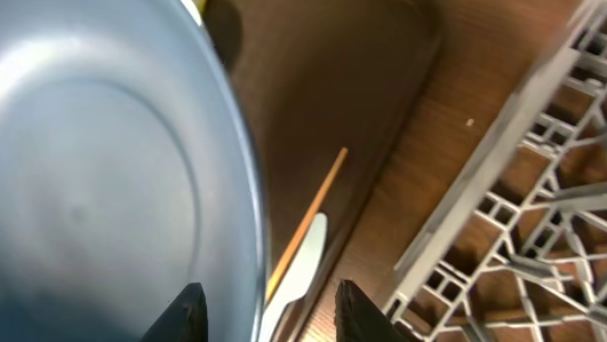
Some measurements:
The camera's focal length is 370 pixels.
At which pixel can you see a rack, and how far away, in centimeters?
(553, 201), 26.5 cm

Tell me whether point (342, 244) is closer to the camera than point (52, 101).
No.

